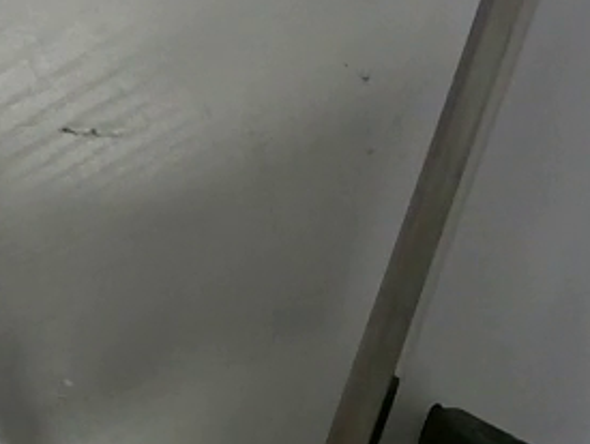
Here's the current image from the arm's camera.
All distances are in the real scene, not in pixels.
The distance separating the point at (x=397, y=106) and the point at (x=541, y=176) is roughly 1 in.
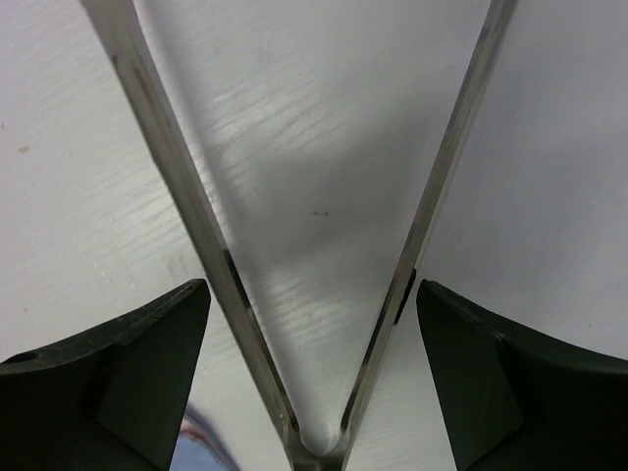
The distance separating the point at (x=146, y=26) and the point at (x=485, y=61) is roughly 5 in.
